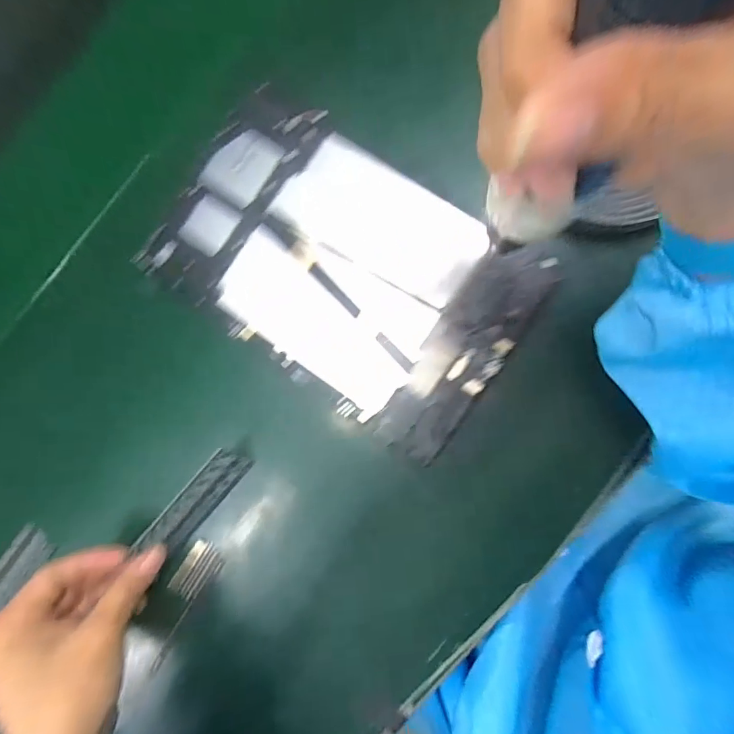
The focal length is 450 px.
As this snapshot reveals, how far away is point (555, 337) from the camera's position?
31.4 centimetres

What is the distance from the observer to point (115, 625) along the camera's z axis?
0.254 meters

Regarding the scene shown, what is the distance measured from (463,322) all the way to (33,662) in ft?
0.975

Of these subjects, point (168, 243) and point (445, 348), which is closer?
point (445, 348)

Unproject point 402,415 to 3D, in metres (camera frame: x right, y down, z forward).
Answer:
(0.022, 0.030, 0.279)

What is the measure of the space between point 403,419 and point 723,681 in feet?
0.645

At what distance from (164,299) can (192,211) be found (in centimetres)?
6.4

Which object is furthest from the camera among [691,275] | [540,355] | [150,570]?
[540,355]

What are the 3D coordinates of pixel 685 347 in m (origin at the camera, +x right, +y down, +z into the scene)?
(0.132, -0.008, 0.186)

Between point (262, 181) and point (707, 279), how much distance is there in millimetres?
252

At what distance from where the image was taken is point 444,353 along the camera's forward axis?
277 mm

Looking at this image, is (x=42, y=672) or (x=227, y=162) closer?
(x=42, y=672)

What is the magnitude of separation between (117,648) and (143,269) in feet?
0.755

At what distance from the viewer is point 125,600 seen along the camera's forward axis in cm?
26.4

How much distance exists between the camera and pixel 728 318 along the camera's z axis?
6.77 inches

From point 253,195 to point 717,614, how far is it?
36.5 cm

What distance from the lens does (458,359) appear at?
275mm

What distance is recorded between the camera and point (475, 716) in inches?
9.86

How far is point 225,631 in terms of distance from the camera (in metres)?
0.311

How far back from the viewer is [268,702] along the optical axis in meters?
0.305

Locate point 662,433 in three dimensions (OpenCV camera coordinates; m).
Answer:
(0.147, 0.033, 0.223)

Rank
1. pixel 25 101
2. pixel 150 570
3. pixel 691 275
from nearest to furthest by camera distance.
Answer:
1. pixel 691 275
2. pixel 150 570
3. pixel 25 101

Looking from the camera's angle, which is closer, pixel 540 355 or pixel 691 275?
pixel 691 275
